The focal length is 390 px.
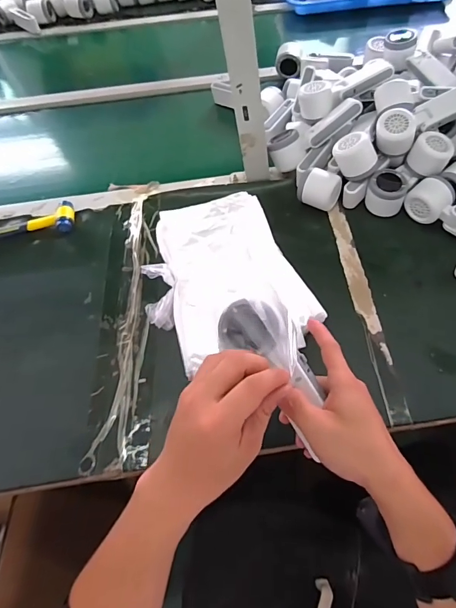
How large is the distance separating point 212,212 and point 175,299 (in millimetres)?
138

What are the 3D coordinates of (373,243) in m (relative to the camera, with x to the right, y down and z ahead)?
(0.221, -0.096, 0.543)

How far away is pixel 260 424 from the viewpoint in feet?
1.051

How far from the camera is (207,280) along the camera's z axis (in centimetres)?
50.1

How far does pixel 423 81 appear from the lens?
1.900ft

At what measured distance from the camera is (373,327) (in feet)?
1.603

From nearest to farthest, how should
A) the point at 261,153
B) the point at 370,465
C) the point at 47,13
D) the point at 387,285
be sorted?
the point at 370,465 < the point at 387,285 < the point at 261,153 < the point at 47,13

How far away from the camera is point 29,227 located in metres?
0.654

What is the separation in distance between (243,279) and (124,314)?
17.8cm

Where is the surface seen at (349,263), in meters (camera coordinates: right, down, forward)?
(0.181, -0.064, 0.537)

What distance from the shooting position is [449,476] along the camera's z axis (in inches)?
27.64

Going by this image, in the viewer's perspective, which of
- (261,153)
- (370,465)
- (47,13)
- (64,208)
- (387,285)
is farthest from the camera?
(47,13)

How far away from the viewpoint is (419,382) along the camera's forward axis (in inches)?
17.66

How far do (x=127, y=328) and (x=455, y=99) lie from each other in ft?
1.897

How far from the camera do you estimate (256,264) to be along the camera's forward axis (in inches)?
19.86

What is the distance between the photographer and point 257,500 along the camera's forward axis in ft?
1.817

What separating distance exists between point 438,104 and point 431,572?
1.866ft

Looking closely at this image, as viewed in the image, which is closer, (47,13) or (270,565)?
(270,565)

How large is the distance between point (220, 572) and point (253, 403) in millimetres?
356

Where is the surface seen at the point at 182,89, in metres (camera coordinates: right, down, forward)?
(-0.100, -0.506, 0.854)

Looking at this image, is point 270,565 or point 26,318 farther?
point 26,318

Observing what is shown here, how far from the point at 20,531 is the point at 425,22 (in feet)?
4.589

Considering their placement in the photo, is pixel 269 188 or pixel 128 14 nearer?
pixel 269 188
